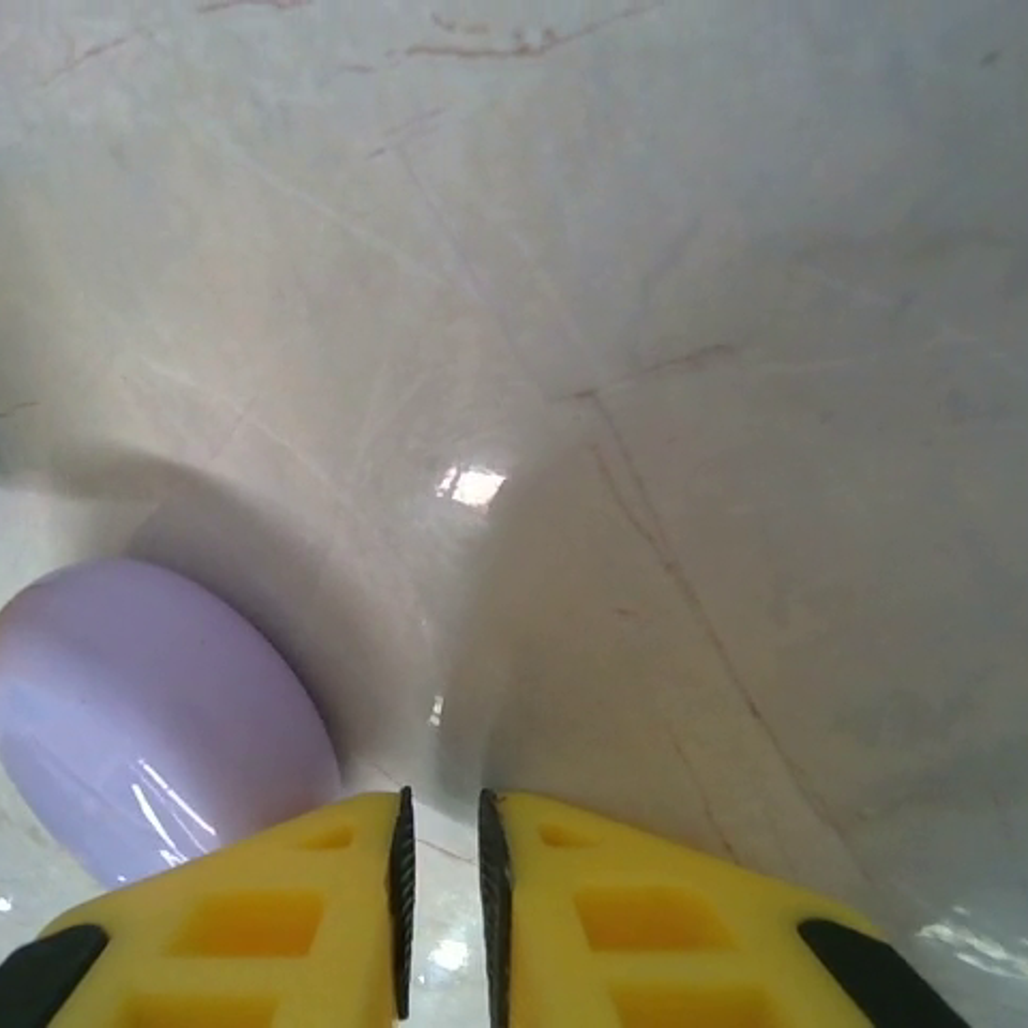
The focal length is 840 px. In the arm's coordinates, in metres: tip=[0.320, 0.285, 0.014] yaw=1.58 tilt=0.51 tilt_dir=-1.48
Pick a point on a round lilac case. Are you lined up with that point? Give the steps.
Round lilac case: pixel (155, 718)
Spot straight below the gripper: (460, 813)
Offset right in the image: about -0.025 m
Offset up in the image: about 0.017 m
Image right, in the arm's axes = (cos(yaw), sin(yaw)) = (cos(1.58), sin(1.58)) = (-0.009, 1.000)
Image up, in the arm's axes = (-sin(yaw), cos(yaw)) = (-1.000, -0.009)
Move = offset right * image right + offset up * image up = -0.025 * (-0.009, 1.000) + 0.017 * (-1.000, -0.009) = (-0.017, -0.025) m
Target = tip + move = (0.320, 0.285) + (-0.017, -0.025) = (0.303, 0.260) m
Length of the move = sqrt((-0.017)^2 + (-0.025)^2) = 0.030 m
Lined up (within 0.02 m)? 0.030 >= 0.02, so no
